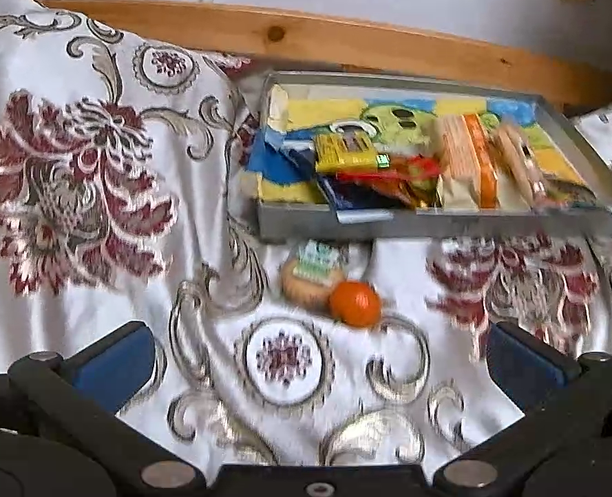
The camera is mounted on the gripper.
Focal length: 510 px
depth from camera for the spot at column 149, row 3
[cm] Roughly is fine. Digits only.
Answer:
52
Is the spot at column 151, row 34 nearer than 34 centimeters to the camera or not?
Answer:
no
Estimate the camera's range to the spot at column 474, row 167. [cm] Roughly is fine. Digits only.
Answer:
41
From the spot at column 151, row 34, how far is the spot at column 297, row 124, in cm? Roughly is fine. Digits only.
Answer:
20
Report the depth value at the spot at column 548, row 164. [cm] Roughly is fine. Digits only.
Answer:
52
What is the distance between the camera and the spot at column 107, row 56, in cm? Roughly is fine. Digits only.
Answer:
41
